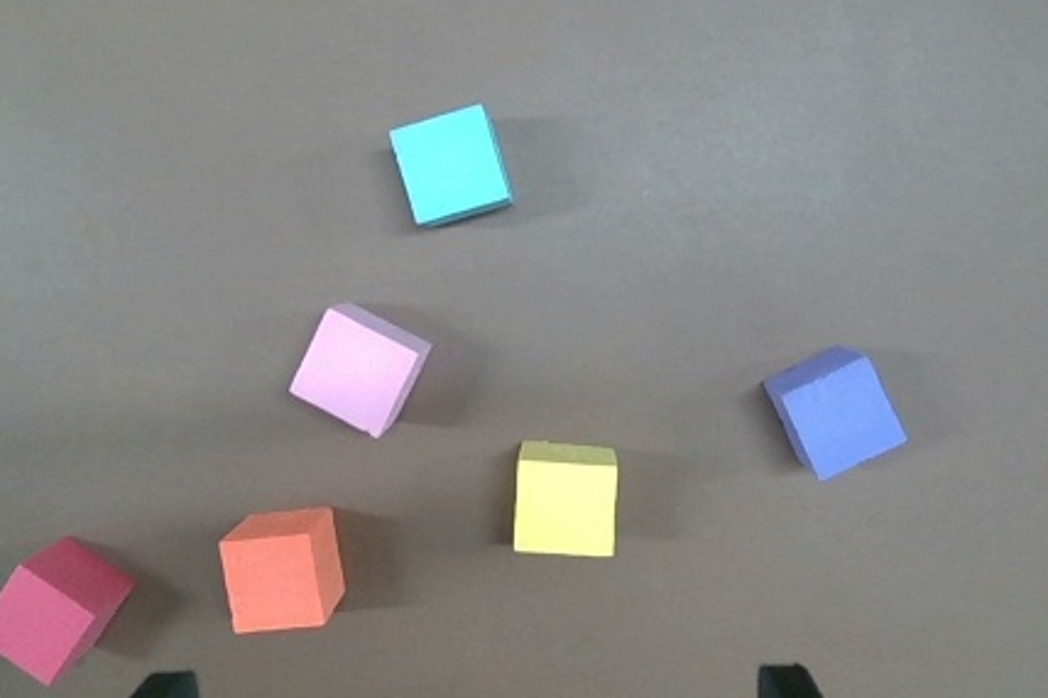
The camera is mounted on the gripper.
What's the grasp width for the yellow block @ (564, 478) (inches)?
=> 2.4 in
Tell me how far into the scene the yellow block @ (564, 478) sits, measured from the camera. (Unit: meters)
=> 0.588 m
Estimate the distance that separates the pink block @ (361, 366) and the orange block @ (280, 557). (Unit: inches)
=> 5.3 in
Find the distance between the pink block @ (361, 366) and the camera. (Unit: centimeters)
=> 58.4 cm
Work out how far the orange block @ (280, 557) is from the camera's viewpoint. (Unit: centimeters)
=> 59.9 cm
